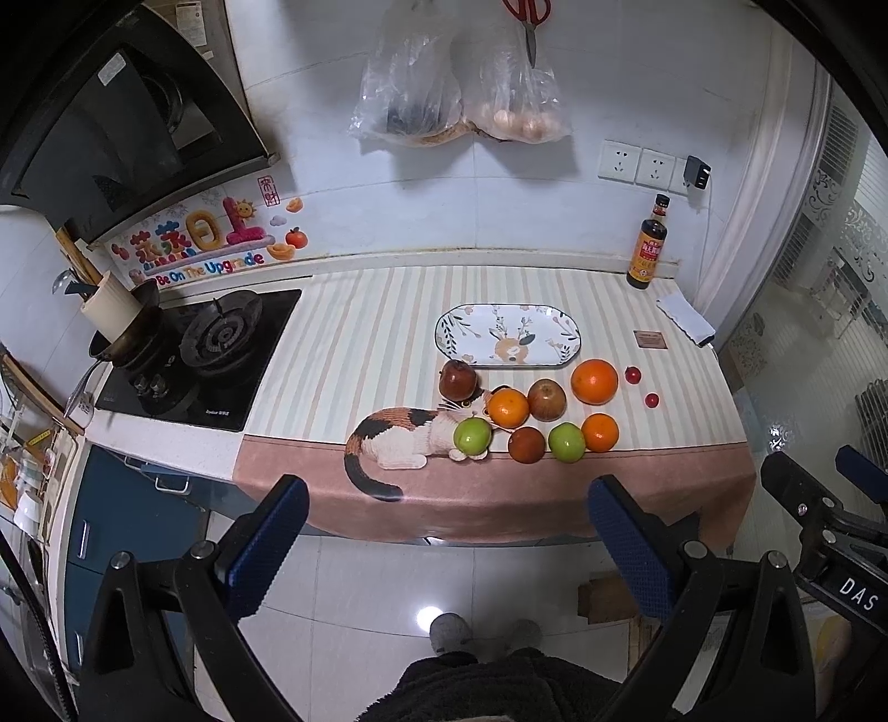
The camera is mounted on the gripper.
Let me know the length of the oval flowered plate. -> About 0.282 meters
For this photo, is the bottle or the dark brown fruit at (547, 399) closer to the camera? -> The dark brown fruit
